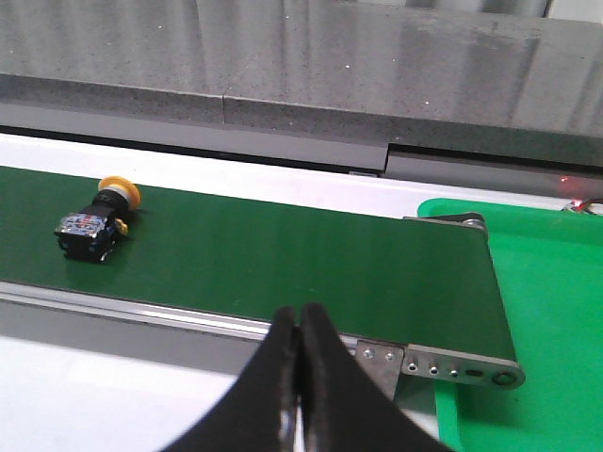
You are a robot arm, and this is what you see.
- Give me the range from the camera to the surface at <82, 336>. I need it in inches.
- 16.1 inches
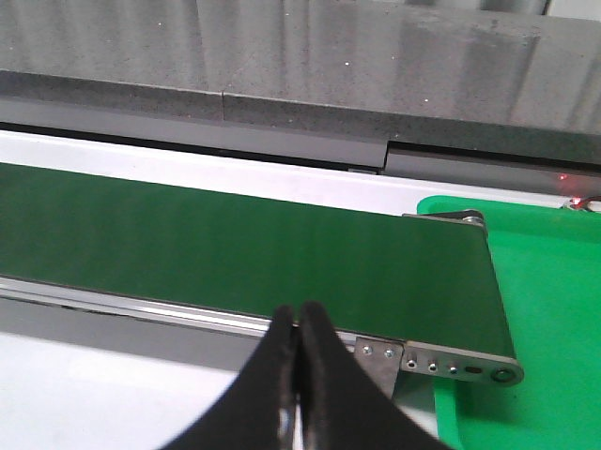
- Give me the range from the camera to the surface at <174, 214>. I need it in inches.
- 17.0 inches
